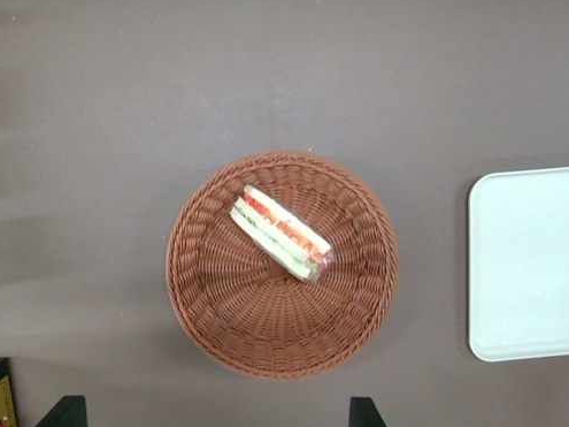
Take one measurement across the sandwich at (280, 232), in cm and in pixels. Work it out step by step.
Actual size ≈ 5.3 cm
Opposite edges: (265, 251), (294, 216)
Size in the image = √((294 − 265)² + (251 − 216)²) = 45 px
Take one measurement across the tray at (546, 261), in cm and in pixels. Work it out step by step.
Actual size ≈ 26.7 cm
Opposite edges: (543, 169), (543, 357)
Size in the image = 357 − 169 = 188 px
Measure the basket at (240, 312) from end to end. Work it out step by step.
Actual size ≈ 29.1 cm
Opposite edges: (166, 265), (398, 265)
Size in the image = 398 − 166 = 232 px
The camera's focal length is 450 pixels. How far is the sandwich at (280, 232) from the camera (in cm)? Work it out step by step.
Depth = focal length × actual size ÷ size in the image = 450 × 5.3 ÷ 45 = 53.0 cm
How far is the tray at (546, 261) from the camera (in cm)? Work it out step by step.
Depth = focal length × actual size ÷ size in the image = 450 × 26.7 ÷ 188 = 63.9 cm
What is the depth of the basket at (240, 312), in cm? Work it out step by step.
Depth = focal length × actual size ÷ size in the image = 450 × 29.1 ÷ 232 = 56.4 cm
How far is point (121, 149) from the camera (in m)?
0.585
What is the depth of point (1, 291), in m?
0.615
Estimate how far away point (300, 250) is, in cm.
48.7
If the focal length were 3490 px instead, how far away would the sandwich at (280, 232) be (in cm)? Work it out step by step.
Depth = focal length × actual size ÷ size in the image = 3490 × 5.3 ÷ 45 = 411.0 cm
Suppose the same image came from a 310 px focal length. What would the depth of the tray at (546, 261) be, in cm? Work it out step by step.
Depth = focal length × actual size ÷ size in the image = 310 × 26.7 ÷ 188 = 44.0 cm
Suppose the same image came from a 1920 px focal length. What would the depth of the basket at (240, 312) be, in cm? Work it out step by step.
Depth = focal length × actual size ÷ size in the image = 1920 × 29.1 ÷ 232 = 240.8 cm
